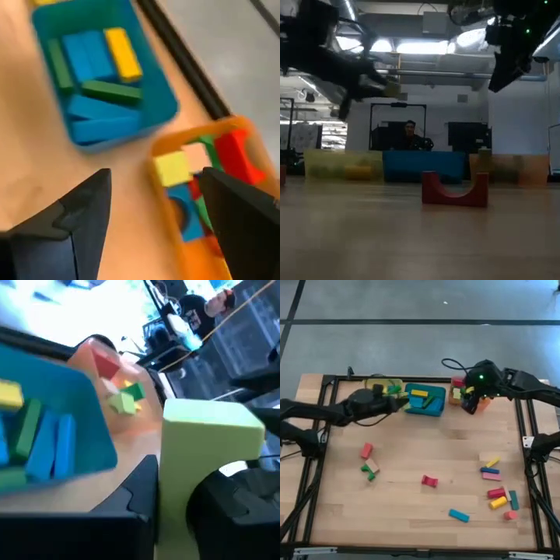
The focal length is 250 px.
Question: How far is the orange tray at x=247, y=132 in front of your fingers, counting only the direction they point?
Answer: ~0.174 metres.

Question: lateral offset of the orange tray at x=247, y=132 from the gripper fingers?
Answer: Right: 0.123 metres.

